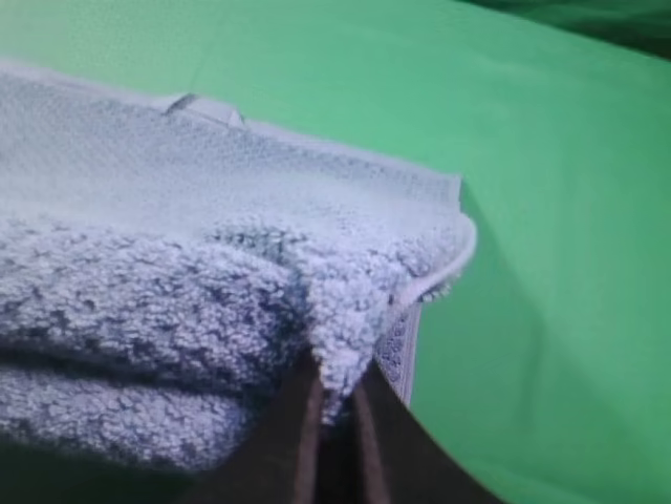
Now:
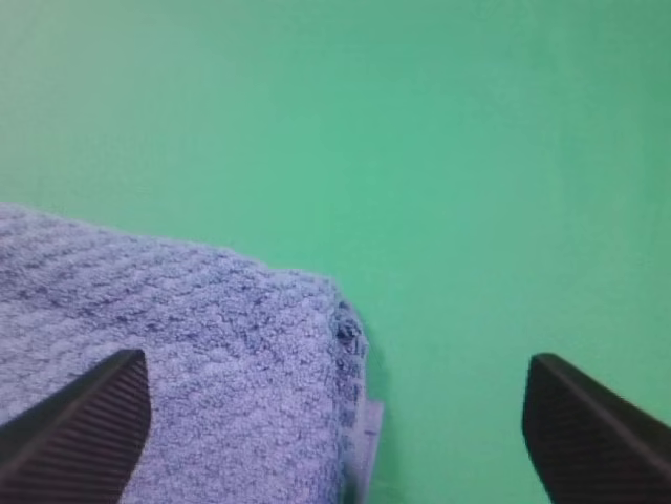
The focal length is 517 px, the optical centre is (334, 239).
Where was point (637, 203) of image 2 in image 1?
[560, 209]
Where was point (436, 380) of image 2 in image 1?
[418, 330]
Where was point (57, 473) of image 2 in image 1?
on the gripper
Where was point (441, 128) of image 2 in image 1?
[422, 163]
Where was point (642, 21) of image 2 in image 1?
[570, 75]
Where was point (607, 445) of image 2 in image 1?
on the gripper
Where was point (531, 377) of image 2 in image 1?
on the gripper
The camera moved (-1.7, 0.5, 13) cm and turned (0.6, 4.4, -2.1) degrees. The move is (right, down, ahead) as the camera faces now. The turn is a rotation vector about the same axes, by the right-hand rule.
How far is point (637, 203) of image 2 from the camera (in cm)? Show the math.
In image 1: (560, 209)
Lens distortion: small
Without the rotation = (560, 209) rotated by (-0.6, -4.4, 2.1) degrees = (515, 223)
Shift in x = 515 - 637 = -122 px
Pixels from centre = 515 - 334 = 181 px
Depth = (focal length · move right - pixels from centre · move ahead) / shift = (517 · (-1.7) - 181 · 13) / (-122) = (-878.9 - 2353) / (-122) = -3231.9 / (-122) = 26.5 cm
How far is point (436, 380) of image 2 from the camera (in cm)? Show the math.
In image 1: (418, 330)
Lens distortion: small
Without the rotation = (418, 330) rotated by (-0.6, -4.4, 2.1) degrees = (374, 337)
Shift in x = 374 - 436 = -62 px
Pixels from centre = 374 - 334 = 40 px
Depth = (focal length · move right - pixels from centre · move ahead) / shift = (517 · (-1.7) - 40 · 13) / (-62) = (-878.9 - 520) / (-62) = -1398.9 / (-62) = 22.6 cm
